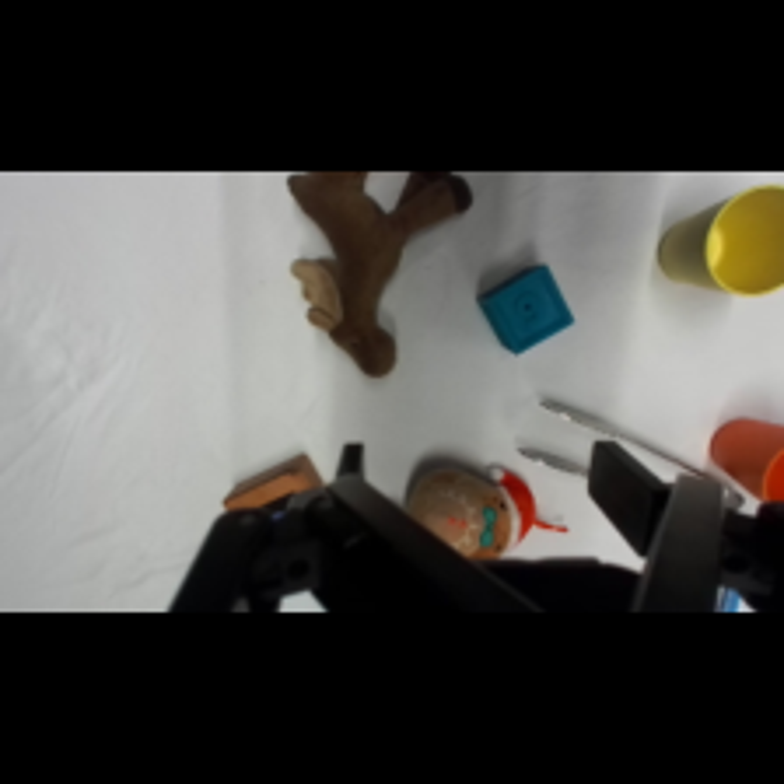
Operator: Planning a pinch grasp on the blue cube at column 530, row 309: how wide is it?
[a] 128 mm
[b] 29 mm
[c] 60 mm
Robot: [c] 60 mm
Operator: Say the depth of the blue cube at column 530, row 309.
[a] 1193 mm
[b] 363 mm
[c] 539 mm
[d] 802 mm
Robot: [b] 363 mm
